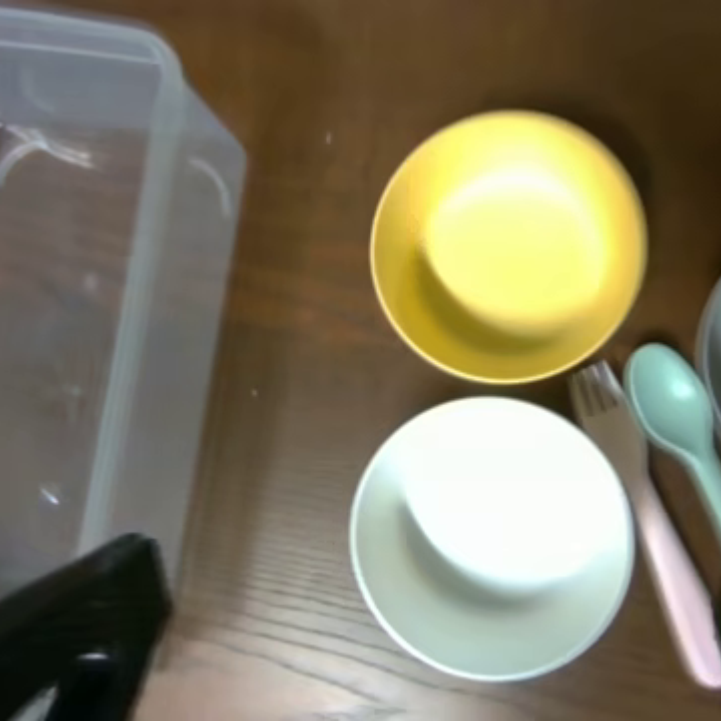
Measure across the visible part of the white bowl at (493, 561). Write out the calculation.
Actual size ≈ 12.1 cm
Edges: (351, 538), (631, 538)
Size in the image = 631 - 351 = 280 px
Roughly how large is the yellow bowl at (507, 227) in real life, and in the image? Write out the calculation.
Actual size ≈ 12.1 cm
Edges: (411, 344), (606, 149)
Size in the image = √((606 - 411)² + (344 - 149)²) = 276 px
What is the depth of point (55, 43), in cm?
25.9
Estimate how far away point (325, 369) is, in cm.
33.8
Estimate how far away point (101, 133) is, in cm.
35.9
